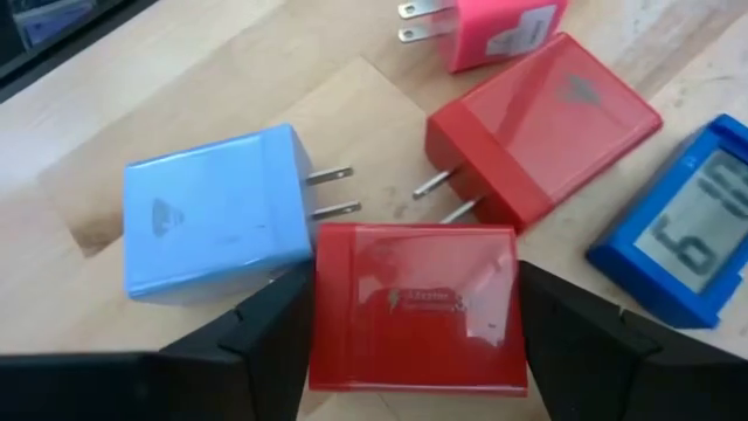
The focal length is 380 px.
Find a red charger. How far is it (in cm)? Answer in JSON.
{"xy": [415, 306], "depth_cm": 9.5}
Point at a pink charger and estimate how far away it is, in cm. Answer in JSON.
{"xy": [497, 26], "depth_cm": 12.8}
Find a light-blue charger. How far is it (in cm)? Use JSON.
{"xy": [216, 211], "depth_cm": 10.8}
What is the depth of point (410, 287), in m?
0.096
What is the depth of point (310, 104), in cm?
15.4
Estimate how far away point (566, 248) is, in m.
0.128
